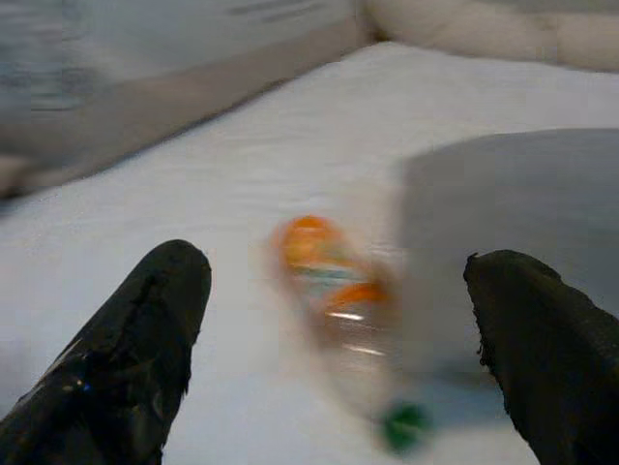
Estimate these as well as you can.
<question>Can you tell how far point 23,63 is from the camera?
(A) 21.7 centimeters (B) 128.9 centimeters (C) 39.3 centimeters (D) 71.2 centimeters</question>
<answer>(C) 39.3 centimeters</answer>
<question>Can you tell how far point 339,353 is from the camera?
(A) 29.1 centimeters (B) 13.6 centimeters</question>
<answer>(A) 29.1 centimeters</answer>
<question>Can you tell how far point 265,317 is from the camera?
(A) 32.4 centimeters (B) 65.7 centimeters</question>
<answer>(A) 32.4 centimeters</answer>
<question>Can you tell how far the green cap at pixel 402,424 is from the camera?
(A) 24.0 centimeters (B) 11.5 centimeters (C) 16.6 centimeters (D) 34.6 centimeters</question>
<answer>(A) 24.0 centimeters</answer>
